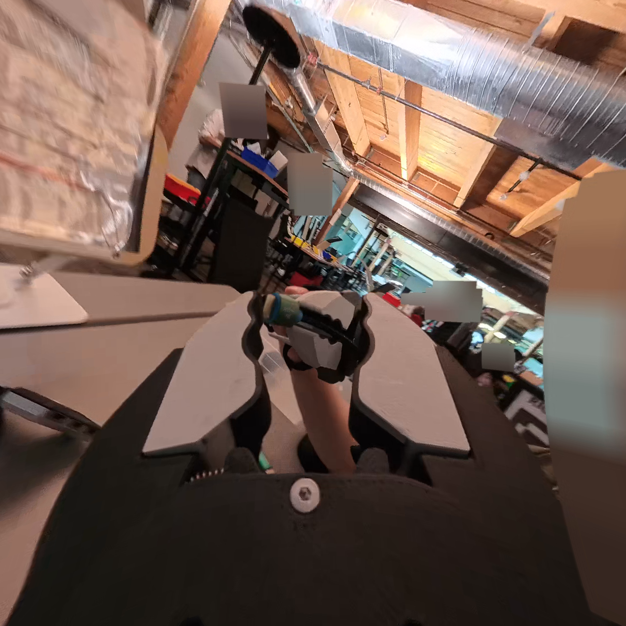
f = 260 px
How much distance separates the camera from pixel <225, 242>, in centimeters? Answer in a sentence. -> The distance between the lens and pixel <225, 242> is 109.3 centimeters.
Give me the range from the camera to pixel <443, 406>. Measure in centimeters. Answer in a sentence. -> The range from the camera to pixel <443, 406> is 7.1 centimeters.
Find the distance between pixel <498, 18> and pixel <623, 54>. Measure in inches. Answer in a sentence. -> The distance separating pixel <498, 18> and pixel <623, 54> is roughly 40.4 inches.
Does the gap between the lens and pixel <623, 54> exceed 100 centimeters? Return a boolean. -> true
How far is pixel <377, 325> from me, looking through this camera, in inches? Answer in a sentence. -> Seen from the camera, pixel <377, 325> lies at a depth of 4.0 inches.
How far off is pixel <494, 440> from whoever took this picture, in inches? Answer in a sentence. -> The depth of pixel <494, 440> is 2.5 inches.
